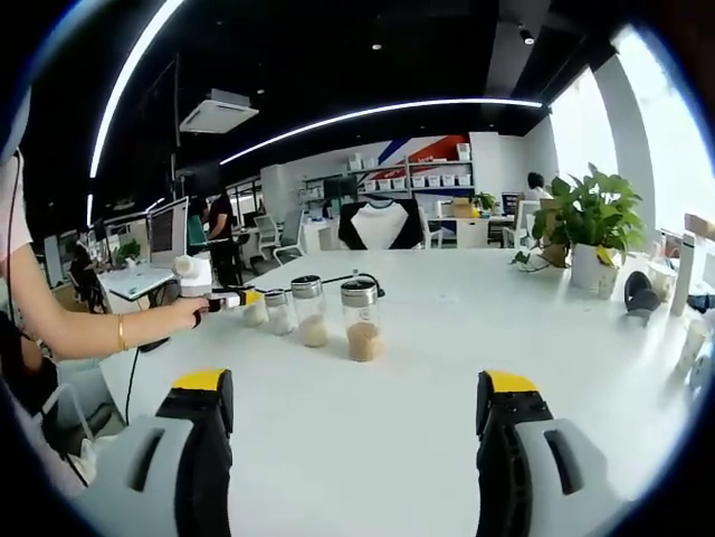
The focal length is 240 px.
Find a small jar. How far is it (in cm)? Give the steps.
Position in the image: (308, 299)
Edge pixels: (296, 313), (324, 309)
Span in the image = √((324 - 296)² + (313 - 309)²) = 28 px
Actual span ≈ 4.9 cm
Depth = focal length · actual span / span in the image = 240 · 4.9 / 28 = 42.0 cm
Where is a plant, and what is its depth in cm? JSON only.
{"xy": [485, 200], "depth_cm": 265.3}
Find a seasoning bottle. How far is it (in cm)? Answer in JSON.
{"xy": [276, 299], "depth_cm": 43.4}
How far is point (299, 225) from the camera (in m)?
2.256
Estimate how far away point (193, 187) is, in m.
1.603
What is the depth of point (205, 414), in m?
0.061
